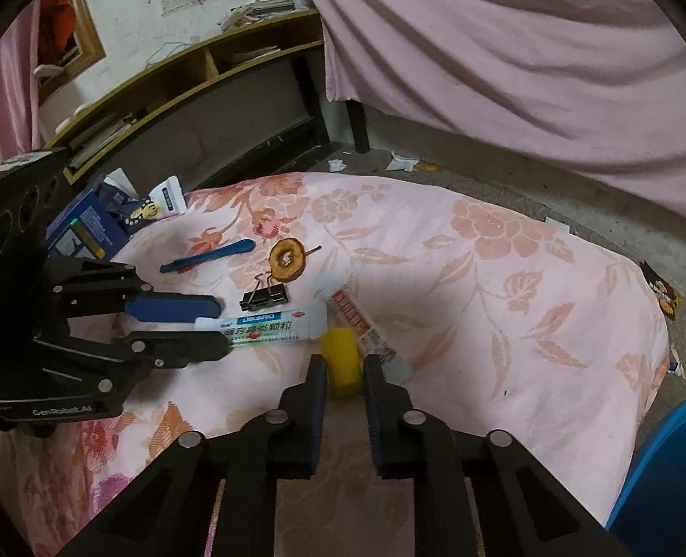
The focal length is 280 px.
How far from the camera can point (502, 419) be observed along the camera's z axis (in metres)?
0.088

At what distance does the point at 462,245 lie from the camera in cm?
14.5

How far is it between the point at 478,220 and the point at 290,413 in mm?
141

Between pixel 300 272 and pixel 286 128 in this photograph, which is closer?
pixel 300 272

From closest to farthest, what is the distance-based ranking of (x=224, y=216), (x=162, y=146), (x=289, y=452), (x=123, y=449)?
1. (x=289, y=452)
2. (x=123, y=449)
3. (x=224, y=216)
4. (x=162, y=146)

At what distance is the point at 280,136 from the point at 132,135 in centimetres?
77.7

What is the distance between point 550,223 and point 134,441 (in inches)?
41.49

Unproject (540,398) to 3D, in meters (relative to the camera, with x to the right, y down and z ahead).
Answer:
(0.080, 0.048, 0.086)

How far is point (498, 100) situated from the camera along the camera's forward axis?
58.5cm

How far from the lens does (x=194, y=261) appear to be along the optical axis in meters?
0.188

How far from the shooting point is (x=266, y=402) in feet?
0.381

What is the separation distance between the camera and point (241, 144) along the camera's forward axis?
3.725 ft

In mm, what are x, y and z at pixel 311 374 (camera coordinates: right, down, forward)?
(-12, 36, 102)

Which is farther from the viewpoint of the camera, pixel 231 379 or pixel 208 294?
pixel 208 294

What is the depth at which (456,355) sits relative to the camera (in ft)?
0.375

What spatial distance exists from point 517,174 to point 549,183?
0.405ft

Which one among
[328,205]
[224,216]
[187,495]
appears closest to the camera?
[187,495]

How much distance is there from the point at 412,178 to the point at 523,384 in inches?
40.93

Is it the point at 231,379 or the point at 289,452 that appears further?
the point at 231,379

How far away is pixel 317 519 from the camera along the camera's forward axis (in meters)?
0.076

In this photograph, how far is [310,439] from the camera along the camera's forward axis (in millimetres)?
69

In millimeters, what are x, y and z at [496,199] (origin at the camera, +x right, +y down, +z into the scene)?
(534, -280, 862)
